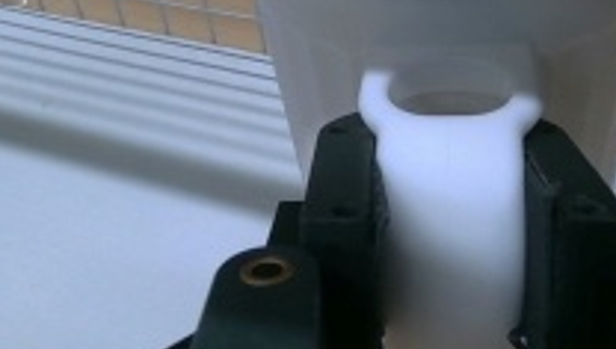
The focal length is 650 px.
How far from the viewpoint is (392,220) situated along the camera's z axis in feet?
0.27

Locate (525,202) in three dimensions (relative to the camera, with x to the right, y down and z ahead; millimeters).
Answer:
(27, 4, 78)

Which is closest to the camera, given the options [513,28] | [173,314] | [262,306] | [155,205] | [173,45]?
[262,306]

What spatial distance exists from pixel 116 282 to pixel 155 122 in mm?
74

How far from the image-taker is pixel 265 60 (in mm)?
288

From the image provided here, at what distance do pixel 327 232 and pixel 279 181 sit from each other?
16.9 cm

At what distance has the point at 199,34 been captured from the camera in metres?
0.32

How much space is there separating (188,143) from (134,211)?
0.115 ft

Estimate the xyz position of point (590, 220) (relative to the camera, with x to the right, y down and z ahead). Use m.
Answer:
(0.030, 0.005, 0.067)

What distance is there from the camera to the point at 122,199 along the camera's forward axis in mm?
244

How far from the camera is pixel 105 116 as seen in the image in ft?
0.90

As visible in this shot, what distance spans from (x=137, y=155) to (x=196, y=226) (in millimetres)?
46

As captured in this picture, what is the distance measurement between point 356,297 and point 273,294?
0.043ft

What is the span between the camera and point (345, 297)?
0.08 metres

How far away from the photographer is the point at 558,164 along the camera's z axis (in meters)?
0.08

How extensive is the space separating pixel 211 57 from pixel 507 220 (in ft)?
0.77

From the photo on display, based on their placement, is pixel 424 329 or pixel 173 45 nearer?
pixel 424 329

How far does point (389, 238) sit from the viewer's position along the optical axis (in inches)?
3.20

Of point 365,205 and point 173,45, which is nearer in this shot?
point 365,205

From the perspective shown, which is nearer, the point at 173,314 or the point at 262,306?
the point at 262,306

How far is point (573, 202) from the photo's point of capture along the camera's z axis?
7.0 centimetres

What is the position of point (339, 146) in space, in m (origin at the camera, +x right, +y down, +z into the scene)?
(0.004, -0.004, 0.087)

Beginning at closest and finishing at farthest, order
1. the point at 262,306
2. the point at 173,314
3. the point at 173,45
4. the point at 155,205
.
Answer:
1. the point at 262,306
2. the point at 173,314
3. the point at 155,205
4. the point at 173,45
